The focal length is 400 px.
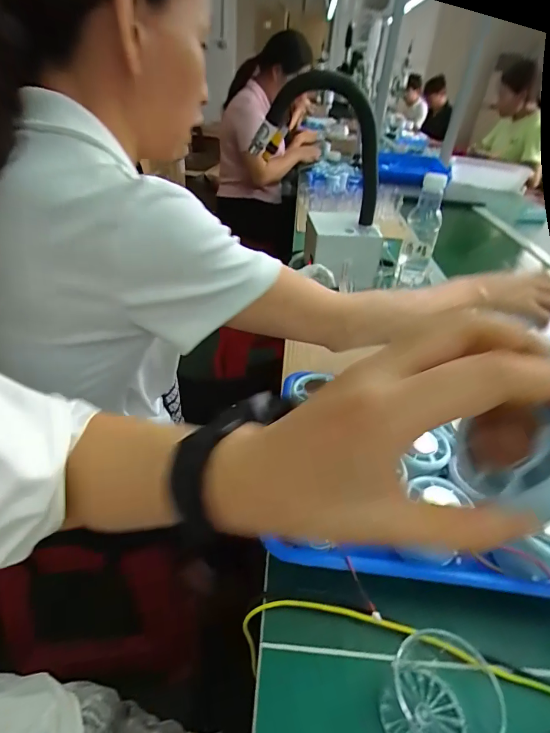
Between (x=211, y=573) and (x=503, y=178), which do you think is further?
(x=503, y=178)

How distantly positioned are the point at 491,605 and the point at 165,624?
28.79 inches

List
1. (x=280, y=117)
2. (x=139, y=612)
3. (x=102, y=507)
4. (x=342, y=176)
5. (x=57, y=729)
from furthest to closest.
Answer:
(x=342, y=176)
(x=139, y=612)
(x=280, y=117)
(x=57, y=729)
(x=102, y=507)

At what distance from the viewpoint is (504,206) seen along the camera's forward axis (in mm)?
1725

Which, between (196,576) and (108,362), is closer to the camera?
(108,362)

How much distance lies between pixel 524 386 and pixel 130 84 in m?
0.390

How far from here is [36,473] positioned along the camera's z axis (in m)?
0.231

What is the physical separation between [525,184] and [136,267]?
200.0 centimetres

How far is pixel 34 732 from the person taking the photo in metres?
0.339

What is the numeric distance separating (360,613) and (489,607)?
0.104m

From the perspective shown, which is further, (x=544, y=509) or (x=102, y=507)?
(x=102, y=507)

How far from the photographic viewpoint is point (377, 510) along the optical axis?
156 mm

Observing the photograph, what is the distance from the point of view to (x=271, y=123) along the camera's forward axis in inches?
26.31

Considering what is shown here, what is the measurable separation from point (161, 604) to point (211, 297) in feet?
2.465

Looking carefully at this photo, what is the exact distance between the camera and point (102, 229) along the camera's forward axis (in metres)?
0.316

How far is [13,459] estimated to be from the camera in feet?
0.733

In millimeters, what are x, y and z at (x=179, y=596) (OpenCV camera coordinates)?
(-203, 491, 850)

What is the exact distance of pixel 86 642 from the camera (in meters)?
0.768

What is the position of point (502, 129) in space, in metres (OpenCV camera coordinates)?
(1.148, -1.202, 2.013)

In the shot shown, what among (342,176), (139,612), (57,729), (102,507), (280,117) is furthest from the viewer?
(342,176)

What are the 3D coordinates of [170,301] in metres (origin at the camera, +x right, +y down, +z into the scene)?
(-0.096, -0.059, 0.364)

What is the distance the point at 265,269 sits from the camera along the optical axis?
0.375 m

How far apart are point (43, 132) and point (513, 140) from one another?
7.756 ft
